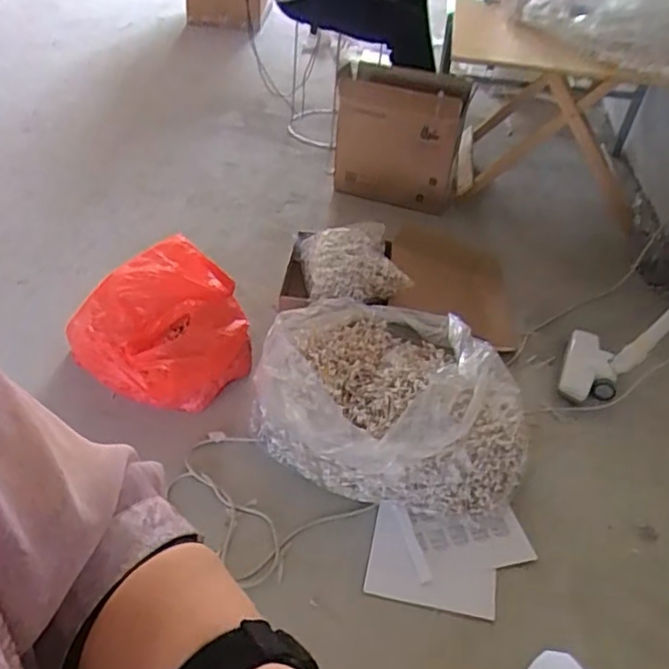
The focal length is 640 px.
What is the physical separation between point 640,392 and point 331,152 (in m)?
1.416

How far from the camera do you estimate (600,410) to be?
1.418m

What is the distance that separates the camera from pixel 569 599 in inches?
42.83

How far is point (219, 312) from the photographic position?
141.3 centimetres

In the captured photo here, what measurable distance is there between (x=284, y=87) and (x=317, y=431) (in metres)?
1.718

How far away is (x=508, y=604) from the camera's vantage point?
1.073 metres

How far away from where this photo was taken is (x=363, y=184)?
241.3 centimetres

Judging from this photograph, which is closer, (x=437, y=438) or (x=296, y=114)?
(x=437, y=438)

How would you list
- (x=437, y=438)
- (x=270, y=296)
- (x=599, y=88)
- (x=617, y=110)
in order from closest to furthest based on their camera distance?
(x=437, y=438)
(x=270, y=296)
(x=599, y=88)
(x=617, y=110)

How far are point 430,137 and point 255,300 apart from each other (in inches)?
32.08

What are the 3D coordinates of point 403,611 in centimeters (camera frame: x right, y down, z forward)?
(11.3, 45.6, 106.3)

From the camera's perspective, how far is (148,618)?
0.871 feet

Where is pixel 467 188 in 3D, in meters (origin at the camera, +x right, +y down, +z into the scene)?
(0.464, -0.507, 2.243)

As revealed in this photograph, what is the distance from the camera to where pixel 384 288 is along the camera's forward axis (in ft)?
5.192

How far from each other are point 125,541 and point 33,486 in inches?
1.95

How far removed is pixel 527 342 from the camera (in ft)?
5.275

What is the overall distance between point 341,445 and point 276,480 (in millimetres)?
245

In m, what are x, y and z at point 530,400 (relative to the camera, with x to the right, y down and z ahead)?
(0.432, 0.145, 1.420)

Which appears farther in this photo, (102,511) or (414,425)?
(414,425)

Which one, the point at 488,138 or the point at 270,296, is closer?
the point at 270,296

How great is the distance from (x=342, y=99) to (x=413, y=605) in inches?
72.74

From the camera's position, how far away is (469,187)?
2233 millimetres

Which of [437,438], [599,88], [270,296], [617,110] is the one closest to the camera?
[437,438]
